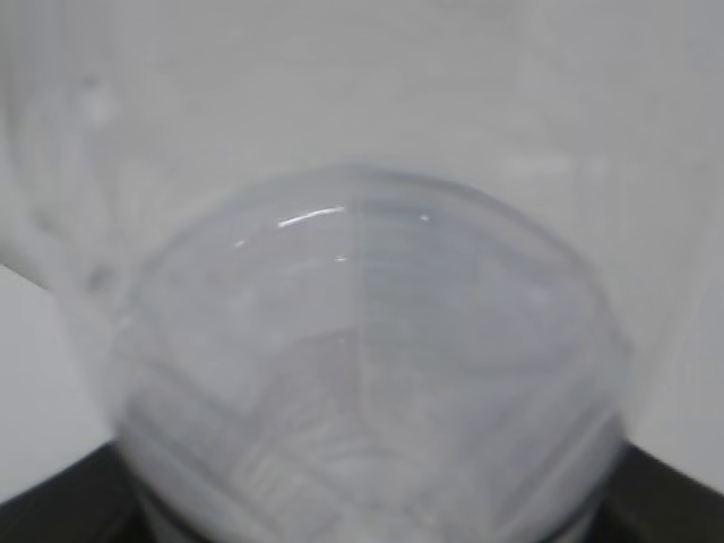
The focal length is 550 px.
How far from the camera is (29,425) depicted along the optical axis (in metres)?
0.390

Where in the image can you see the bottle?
(362, 362)
